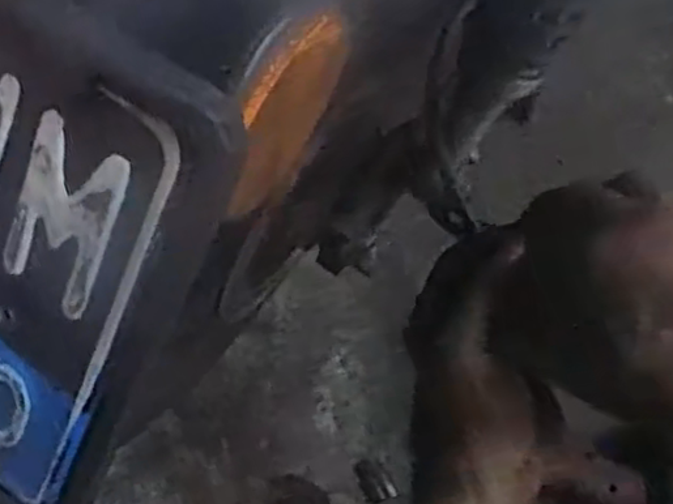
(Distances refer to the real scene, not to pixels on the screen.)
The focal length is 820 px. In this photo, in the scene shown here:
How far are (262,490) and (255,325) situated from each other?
150 mm

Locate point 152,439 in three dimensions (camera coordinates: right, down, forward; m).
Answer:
(-0.161, 0.164, 0.692)

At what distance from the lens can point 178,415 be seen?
0.71 meters

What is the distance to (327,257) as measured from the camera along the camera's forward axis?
540mm

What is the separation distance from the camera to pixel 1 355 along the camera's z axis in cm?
18.9

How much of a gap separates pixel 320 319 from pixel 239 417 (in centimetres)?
13.6

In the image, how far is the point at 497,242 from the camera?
404 mm

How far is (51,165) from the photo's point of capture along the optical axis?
0.17m

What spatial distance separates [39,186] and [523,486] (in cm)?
31.1

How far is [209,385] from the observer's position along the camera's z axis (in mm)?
730

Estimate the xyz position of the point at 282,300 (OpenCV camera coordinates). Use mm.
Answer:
(-54, 48, 806)

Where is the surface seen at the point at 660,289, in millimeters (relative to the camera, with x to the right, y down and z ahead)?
(122, 17, 350)

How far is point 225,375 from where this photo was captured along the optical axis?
0.74 m

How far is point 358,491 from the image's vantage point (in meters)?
0.71

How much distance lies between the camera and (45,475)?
0.626 ft
